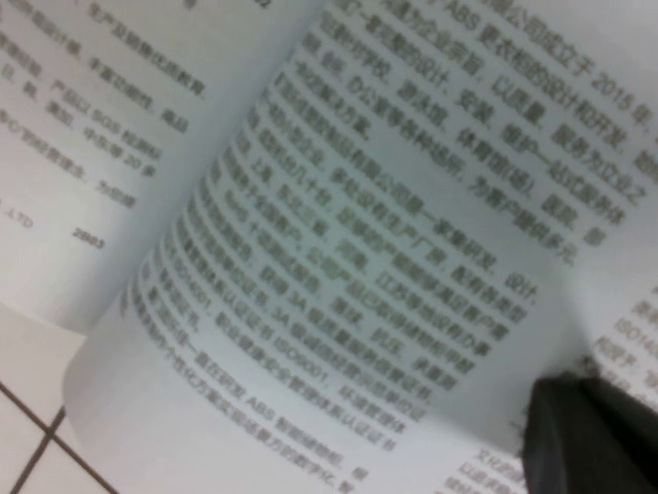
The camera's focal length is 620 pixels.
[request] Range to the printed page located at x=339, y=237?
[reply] around 4.6 in
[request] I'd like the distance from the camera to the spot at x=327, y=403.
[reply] around 4.8 in
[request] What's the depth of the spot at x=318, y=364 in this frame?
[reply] around 4.8 in
